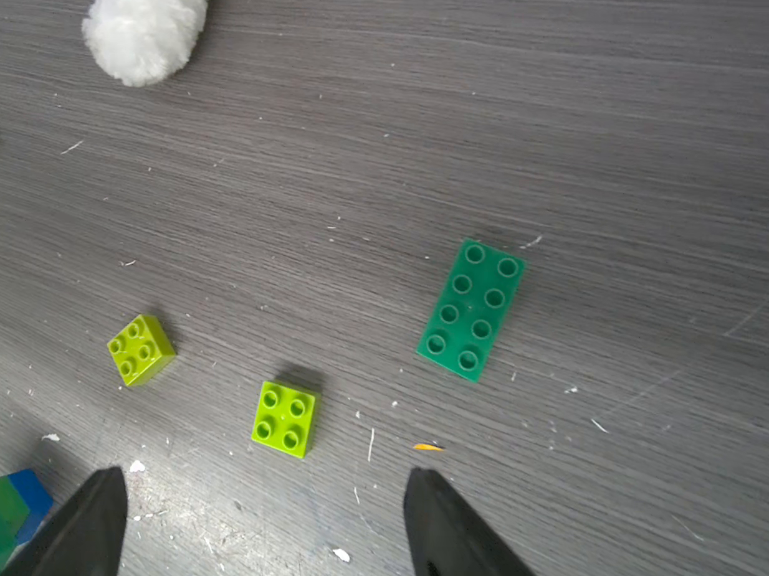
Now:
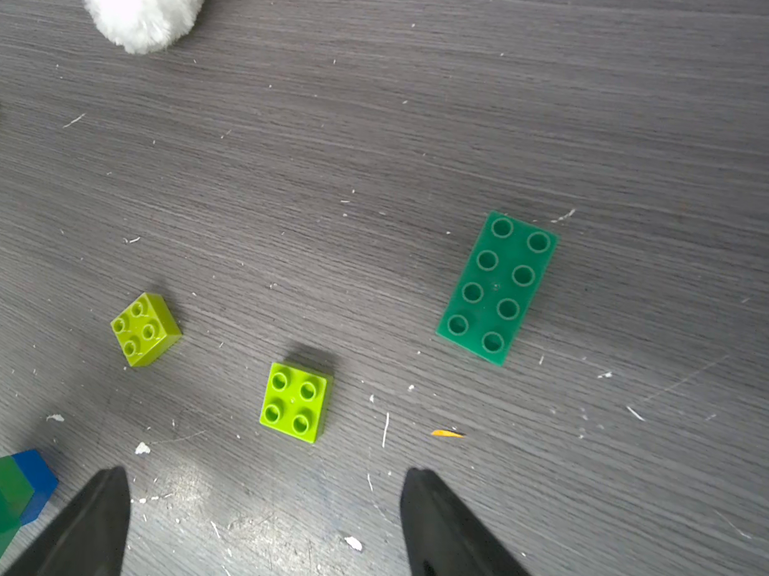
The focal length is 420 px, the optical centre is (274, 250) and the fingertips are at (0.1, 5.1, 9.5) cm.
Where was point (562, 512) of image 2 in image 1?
[535, 519]
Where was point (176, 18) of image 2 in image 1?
[171, 55]
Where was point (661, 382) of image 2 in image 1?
[621, 396]
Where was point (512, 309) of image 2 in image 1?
[485, 330]
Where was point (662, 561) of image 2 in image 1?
[626, 564]
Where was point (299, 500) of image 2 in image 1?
[289, 514]
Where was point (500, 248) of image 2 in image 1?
[473, 272]
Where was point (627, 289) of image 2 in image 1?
[589, 310]
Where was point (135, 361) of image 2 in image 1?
[130, 381]
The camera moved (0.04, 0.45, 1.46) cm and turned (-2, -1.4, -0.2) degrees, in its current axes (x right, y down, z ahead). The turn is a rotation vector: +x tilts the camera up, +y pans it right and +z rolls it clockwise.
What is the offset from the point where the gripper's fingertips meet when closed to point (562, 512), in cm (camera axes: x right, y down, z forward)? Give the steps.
In image 1: (535, 519)
Lens distortion: small
Corrected for the turn = (535, 519) rotated by (2, 1.4, 0.2) degrees = (543, 504)
Shift in x = 543 - 562 = -19 px
Pixels from centre = 543 - 274 = 269 px
Depth = (focal length · move right - pixels from centre · move ahead) / shift = (420 · 0.04 - 269 · 1.46) / (-19) = (16.8 - 392.74) / (-19) = -375.94 / (-19) = 19.8 cm
Right of the camera ≈ 13.7 cm
Down from the camera ≈ 11.6 cm
From the fingertips = (right, down, depth) - fingertips = (13.7, 11.6, 19.8) - (0.1, 5.1, 9.5) = (13.6, 6.5, 10.3) cm
Between the fingers? no
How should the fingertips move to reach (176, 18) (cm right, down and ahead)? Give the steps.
In image 1: (171, 55)
Lens distortion: small, but non-square pixels can throw off triangulation
Depth by eye ≈ 27.1 cm
Right of the camera ≈ -6.3 cm
Down from the camera ≈ -14.0 cm
From the fingertips = (right, down, depth) - fingertips = (-6.3, -14.0, 27.1) - (0.1, 5.1, 9.5) = (-6.4, -19.1, 17.6) cm
Between the fingers? no
